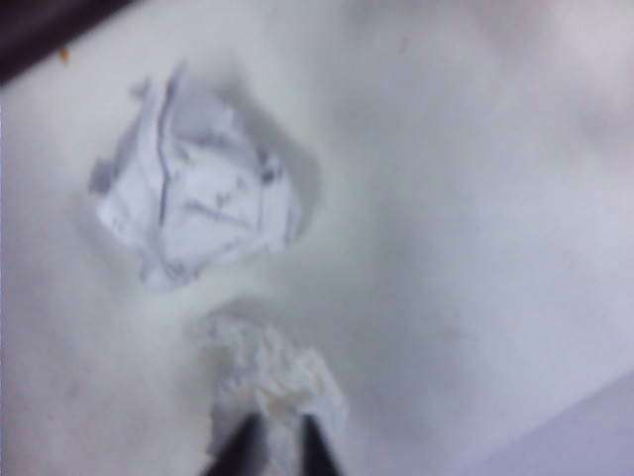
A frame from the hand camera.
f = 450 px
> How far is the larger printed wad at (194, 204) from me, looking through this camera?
From the viewpoint of this photo, the larger printed wad at (194, 204) is 0.112 meters away.
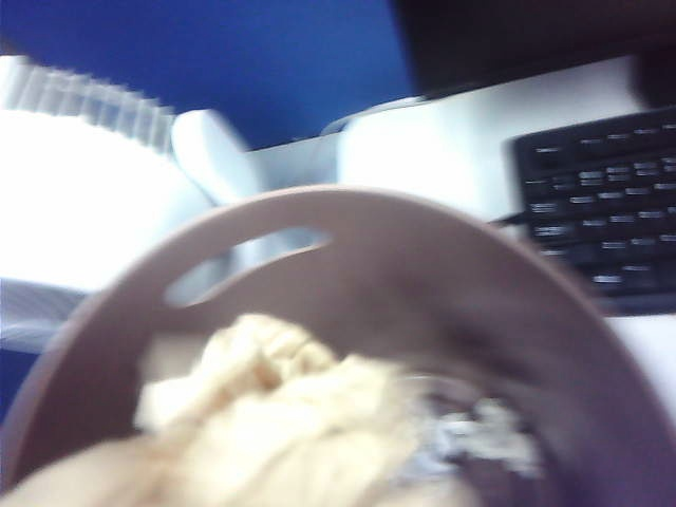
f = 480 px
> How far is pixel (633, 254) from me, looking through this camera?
From the viewpoint of this photo, pixel (633, 254) is 0.338 meters away.
